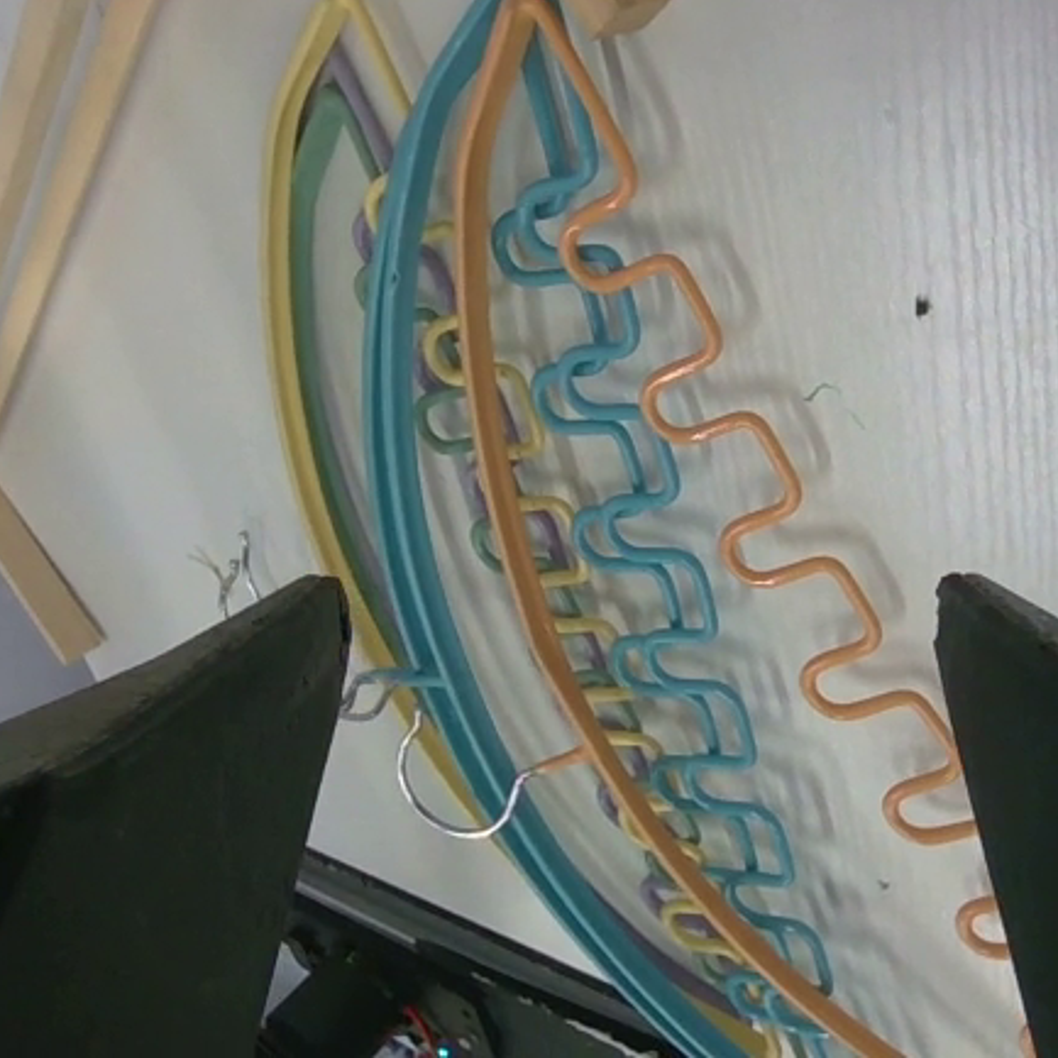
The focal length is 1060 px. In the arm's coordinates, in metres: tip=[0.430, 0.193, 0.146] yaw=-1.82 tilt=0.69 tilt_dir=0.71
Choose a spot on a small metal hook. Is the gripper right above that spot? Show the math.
Small metal hook: at (519, 783)
Spot straight below the gripper: (970, 309)
Offset right in the image: about -0.123 m
Offset up in the image: about -0.193 m
Image right, in the arm's axes = (cos(yaw), sin(yaw)) = (cos(-1.82), sin(-1.82)) = (-0.247, -0.969)
Image up, in the arm's axes = (-sin(yaw), cos(yaw)) = (0.969, -0.247)
Move = offset right * image right + offset up * image up = -0.123 * (-0.247, -0.969) + (-0.193) * (0.969, -0.247) = (-0.157, 0.167) m
New position = tip + move = (0.430, 0.193) + (-0.157, 0.167) = (0.273, 0.360) m
Distance to move = sqrt((-0.157)^2 + 0.167^2) = 0.229 m
Lined up (within 0.02 m)? 0.229 >= 0.02, so no
